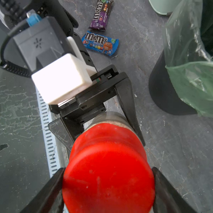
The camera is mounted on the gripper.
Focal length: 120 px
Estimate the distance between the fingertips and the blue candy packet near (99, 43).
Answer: Looks like 40.0 cm.
